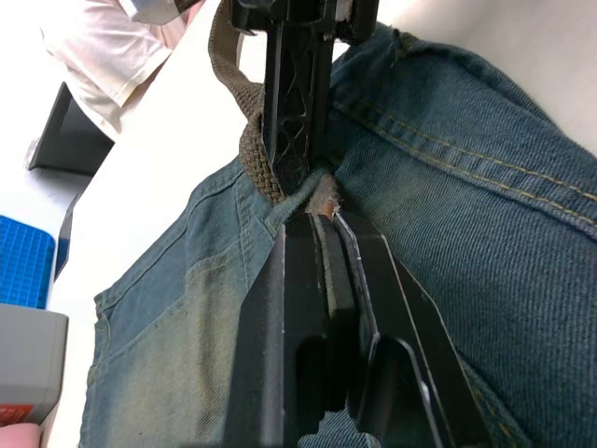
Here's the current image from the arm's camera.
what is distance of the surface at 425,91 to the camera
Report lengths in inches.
about 6.0 inches
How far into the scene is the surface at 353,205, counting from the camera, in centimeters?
about 15.4 centimeters
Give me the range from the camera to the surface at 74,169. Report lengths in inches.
about 32.4 inches
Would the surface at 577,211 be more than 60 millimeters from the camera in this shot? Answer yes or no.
yes
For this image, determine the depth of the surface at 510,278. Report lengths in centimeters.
about 10.1 centimeters
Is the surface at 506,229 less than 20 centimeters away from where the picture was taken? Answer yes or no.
yes
